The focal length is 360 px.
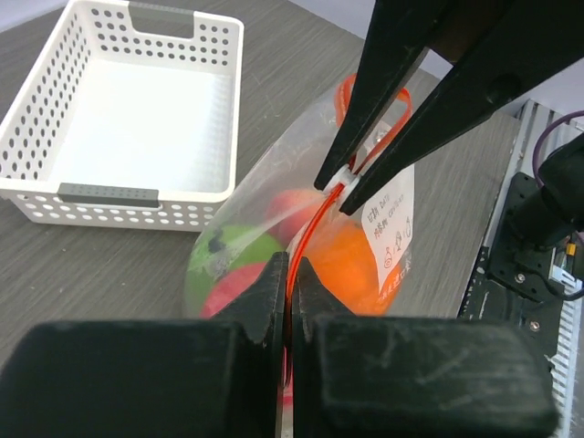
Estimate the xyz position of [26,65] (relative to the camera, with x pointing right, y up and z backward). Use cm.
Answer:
(-35.3, 20.7, -47.1)

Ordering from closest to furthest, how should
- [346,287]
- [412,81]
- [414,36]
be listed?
[414,36]
[346,287]
[412,81]

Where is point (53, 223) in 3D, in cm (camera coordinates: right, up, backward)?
(-24.0, -0.2, -35.6)

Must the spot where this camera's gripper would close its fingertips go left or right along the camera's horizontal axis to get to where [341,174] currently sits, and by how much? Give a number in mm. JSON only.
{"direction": "right", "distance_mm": 22}

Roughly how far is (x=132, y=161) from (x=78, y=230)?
100 mm

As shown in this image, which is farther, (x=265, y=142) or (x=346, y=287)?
(x=265, y=142)

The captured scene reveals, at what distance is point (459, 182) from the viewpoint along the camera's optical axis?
1.641ft

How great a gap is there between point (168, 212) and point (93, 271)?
0.311 ft

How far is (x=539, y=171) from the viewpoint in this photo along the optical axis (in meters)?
0.398

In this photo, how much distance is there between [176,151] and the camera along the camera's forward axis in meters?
0.434

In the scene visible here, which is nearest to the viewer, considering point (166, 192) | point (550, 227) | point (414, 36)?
point (414, 36)

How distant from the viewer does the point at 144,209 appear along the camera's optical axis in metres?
0.331

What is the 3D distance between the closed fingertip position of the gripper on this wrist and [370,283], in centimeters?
5.6

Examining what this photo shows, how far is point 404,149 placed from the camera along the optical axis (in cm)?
12.4

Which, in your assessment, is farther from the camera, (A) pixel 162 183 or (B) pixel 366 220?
(A) pixel 162 183

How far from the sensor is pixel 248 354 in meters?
0.044

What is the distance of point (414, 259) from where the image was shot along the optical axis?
418 mm

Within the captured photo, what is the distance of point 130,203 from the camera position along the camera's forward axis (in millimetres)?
307

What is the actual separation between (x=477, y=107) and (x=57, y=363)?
0.113m

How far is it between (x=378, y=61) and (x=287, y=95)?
0.443 metres

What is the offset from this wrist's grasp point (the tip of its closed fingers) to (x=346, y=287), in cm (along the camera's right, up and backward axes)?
(2.9, -1.6, -2.5)

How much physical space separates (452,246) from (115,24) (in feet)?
1.679

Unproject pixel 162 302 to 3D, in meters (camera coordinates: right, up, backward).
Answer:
(-0.123, -0.078, -0.340)

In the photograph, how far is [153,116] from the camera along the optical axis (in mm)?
456

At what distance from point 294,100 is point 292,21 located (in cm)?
21.6

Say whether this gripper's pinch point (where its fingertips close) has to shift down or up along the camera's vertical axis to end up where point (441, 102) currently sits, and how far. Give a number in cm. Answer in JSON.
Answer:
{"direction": "up", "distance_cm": 5.3}

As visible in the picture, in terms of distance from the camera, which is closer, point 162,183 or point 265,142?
point 162,183
